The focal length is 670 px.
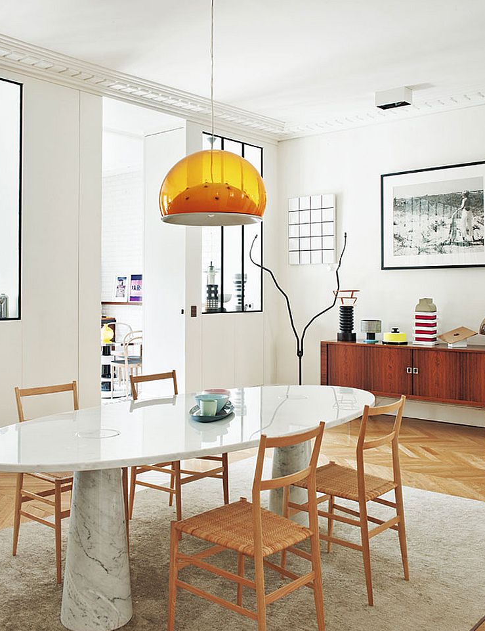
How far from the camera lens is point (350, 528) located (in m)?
3.56

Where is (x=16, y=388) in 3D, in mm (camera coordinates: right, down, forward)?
(-1070, 344, 3132)

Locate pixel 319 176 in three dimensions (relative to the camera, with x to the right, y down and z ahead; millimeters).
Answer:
(840, -1523, 7282)

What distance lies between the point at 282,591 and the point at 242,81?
14.7 ft

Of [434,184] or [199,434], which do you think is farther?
[434,184]

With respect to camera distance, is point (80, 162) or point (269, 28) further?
point (80, 162)

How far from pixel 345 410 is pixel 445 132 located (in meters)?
4.08

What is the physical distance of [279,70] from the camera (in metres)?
5.39

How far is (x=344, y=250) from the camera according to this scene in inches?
279

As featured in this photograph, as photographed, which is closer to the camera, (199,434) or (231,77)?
(199,434)

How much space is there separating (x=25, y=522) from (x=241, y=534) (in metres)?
1.75

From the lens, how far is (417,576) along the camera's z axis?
3.01m

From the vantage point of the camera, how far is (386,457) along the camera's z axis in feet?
17.0

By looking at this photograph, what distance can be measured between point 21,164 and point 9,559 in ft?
10.0

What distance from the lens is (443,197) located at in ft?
20.8

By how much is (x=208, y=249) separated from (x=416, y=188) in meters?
2.21

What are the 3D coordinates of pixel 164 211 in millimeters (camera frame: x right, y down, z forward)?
(-368, -492, 3119)

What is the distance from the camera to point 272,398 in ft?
11.5

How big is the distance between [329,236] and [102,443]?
504 cm

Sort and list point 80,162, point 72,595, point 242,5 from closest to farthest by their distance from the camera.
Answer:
point 72,595, point 242,5, point 80,162

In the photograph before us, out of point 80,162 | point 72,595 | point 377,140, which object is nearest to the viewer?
point 72,595

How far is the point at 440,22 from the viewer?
4.44 m

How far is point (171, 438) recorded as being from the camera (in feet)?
8.61
